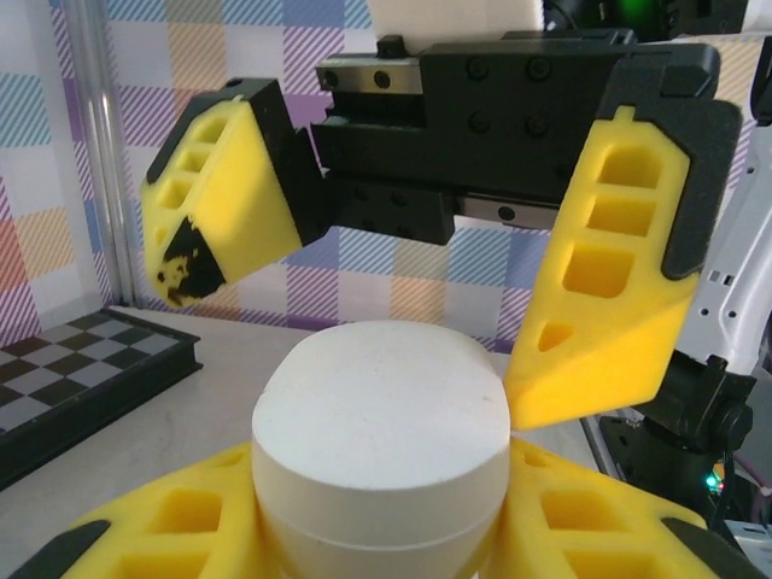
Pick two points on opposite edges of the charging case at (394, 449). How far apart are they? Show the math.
Physical size ≈ 3.5 cm
Edge pixels: (252, 449), (508, 449)
Apparent size = 508 − 252 = 256 px
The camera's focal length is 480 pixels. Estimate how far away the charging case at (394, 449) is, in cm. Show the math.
Depth = focal length × physical size ÷ apparent size = 480 × 3.5 ÷ 256 = 6.6 cm
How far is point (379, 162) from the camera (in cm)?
16.6
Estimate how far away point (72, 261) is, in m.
0.728
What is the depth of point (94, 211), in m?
0.765
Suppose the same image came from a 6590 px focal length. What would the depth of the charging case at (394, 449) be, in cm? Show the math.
Depth = focal length × physical size ÷ apparent size = 6590 × 3.5 ÷ 256 = 90.1 cm
